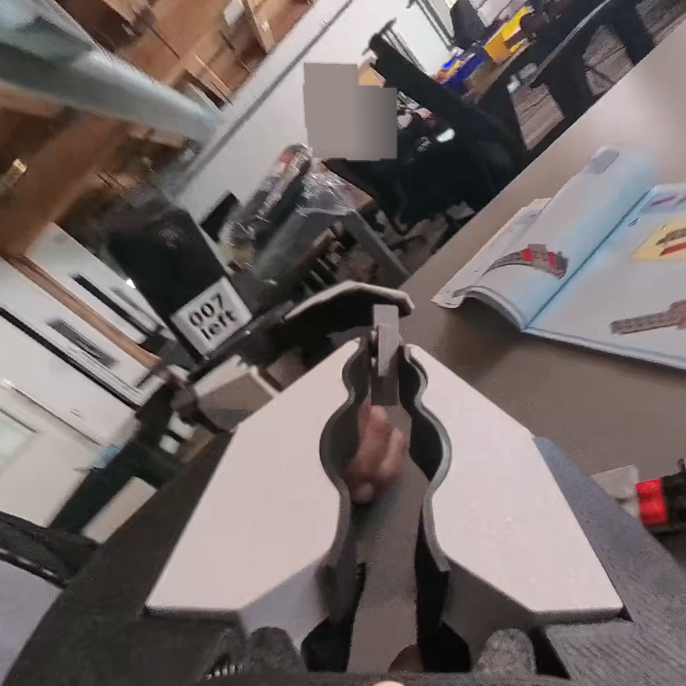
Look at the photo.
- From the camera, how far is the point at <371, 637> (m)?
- Approximately 0.203 m.
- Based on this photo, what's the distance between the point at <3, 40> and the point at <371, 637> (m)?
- 3.463 m or so.
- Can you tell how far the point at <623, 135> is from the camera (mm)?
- 393 mm, roughly.
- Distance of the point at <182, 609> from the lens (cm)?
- It's 6.3 cm away.
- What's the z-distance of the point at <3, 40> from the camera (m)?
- Somewhere near 2.751 m.
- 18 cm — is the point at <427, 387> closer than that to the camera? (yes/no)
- Yes.
